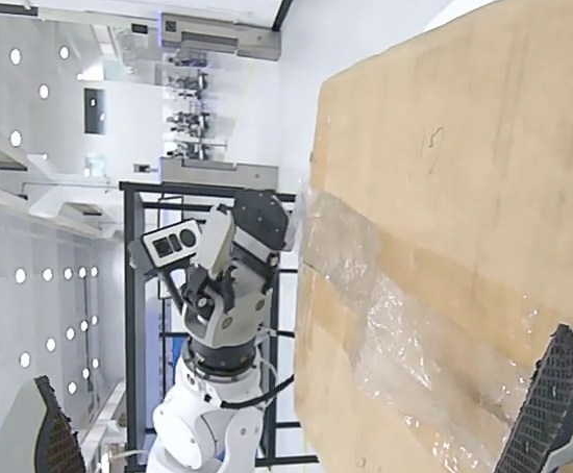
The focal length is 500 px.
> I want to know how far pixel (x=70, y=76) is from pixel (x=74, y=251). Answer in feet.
6.8
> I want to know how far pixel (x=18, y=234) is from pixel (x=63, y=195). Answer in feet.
2.8
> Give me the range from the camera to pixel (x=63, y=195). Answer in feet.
20.6
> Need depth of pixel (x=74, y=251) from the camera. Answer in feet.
22.1
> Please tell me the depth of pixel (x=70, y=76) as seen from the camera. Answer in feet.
20.5
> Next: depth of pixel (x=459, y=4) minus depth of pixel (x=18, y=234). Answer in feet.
-19.8
